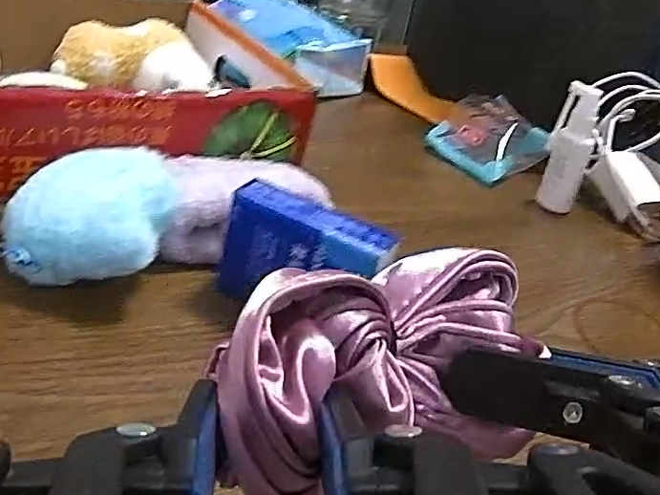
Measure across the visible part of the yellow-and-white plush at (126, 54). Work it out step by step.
True size ≈ 10.6 cm
Edge pixels: (54, 54), (199, 54)
Size in the image = 199 - 54 = 145 px
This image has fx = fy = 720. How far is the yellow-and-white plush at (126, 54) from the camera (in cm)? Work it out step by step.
Distance from the camera = focal length × true size / size in the image = 720 × 10.6 / 145 = 52.6 cm
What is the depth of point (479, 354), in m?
0.180
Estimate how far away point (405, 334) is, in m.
0.186
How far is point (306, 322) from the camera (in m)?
0.159
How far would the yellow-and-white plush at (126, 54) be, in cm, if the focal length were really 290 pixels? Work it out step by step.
Distance from the camera = focal length × true size / size in the image = 290 × 10.6 / 145 = 21.2 cm
